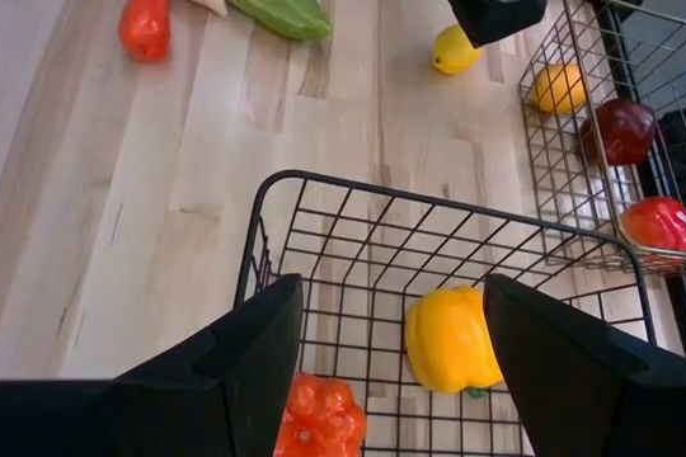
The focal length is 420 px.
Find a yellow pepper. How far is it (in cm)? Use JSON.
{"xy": [450, 339], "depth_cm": 30.3}
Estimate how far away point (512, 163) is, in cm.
47.1
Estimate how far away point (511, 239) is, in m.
0.433
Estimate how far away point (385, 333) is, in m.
0.359
